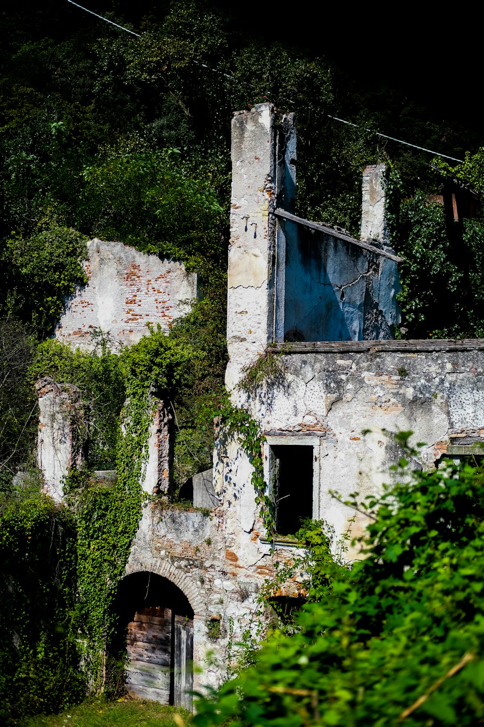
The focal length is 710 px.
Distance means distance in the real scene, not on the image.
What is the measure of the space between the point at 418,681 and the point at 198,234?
17672 millimetres

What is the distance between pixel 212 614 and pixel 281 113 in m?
7.82

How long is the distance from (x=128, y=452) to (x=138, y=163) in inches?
562

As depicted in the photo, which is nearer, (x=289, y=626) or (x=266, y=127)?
(x=289, y=626)

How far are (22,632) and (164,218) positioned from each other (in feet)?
44.8

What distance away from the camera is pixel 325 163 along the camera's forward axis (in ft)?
77.0

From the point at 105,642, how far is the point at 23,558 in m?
2.20

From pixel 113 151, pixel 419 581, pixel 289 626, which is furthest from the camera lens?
pixel 113 151

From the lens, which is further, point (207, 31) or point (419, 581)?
point (207, 31)

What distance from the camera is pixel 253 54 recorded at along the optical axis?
2467 cm

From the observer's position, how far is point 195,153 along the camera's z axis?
26859 mm

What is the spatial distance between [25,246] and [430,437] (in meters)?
14.9

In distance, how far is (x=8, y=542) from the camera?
10.4 meters

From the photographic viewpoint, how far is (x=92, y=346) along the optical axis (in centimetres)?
1970

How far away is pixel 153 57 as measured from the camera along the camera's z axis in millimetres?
25281

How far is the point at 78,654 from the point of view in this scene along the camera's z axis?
11367 millimetres

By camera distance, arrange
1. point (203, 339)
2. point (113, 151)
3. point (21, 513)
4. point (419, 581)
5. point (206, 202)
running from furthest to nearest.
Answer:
point (113, 151)
point (206, 202)
point (203, 339)
point (21, 513)
point (419, 581)

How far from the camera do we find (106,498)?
38.3 feet

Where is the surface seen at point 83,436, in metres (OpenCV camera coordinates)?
(-2.65, 1.22, 11.91)

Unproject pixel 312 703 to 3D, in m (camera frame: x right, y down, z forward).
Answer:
(0.32, 1.53, 3.20)

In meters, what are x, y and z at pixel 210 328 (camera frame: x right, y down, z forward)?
(-0.77, -0.85, 17.44)

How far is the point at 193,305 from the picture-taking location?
1838cm

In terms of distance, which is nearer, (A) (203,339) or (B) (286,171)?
(B) (286,171)
